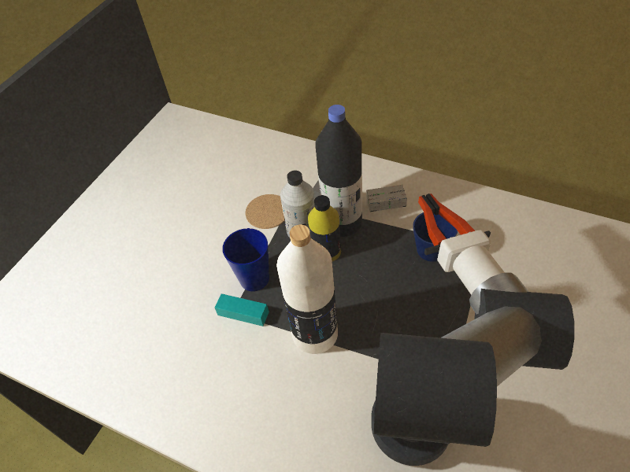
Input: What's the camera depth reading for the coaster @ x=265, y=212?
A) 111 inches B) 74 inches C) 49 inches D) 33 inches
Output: C) 49 inches
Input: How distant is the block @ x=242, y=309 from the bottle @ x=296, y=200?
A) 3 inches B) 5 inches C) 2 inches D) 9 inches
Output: D) 9 inches
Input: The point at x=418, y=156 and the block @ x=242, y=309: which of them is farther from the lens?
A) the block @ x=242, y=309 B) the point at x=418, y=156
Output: B) the point at x=418, y=156
